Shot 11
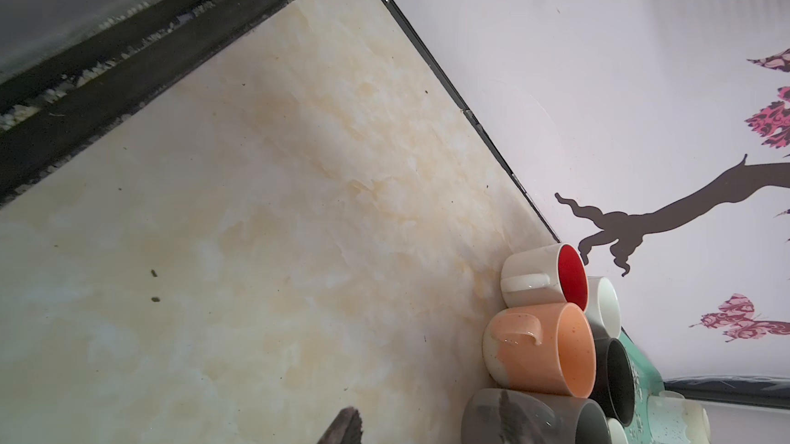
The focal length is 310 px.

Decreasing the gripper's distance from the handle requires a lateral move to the right.
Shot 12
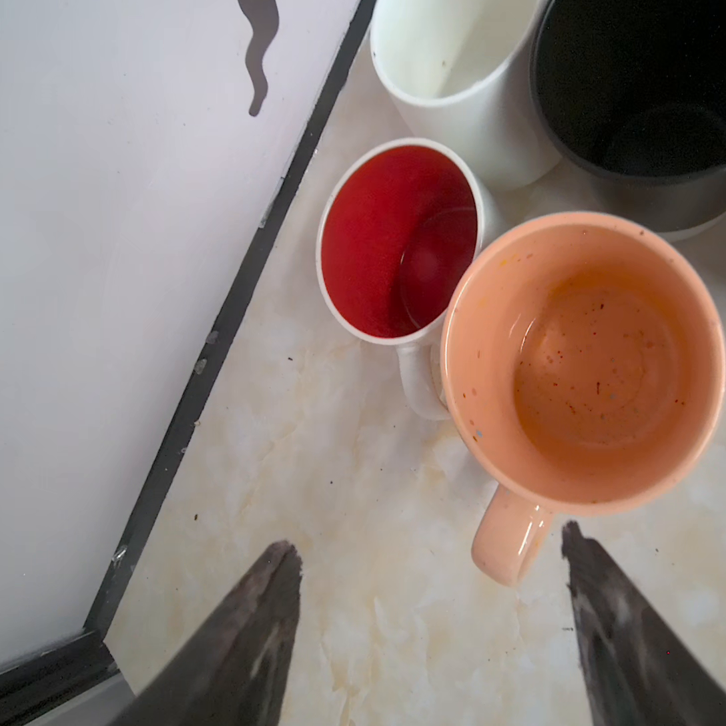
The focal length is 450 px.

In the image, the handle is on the right.
